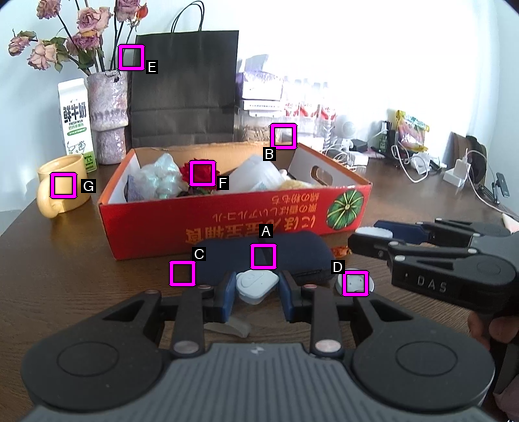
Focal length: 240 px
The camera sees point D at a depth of 223 mm.
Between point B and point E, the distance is 475 mm.
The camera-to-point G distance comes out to 295 mm.
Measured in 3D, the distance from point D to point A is 98 mm.
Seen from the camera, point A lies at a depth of 220 mm.
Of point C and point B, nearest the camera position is point C.
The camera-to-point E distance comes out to 476 mm.
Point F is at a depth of 298 mm.
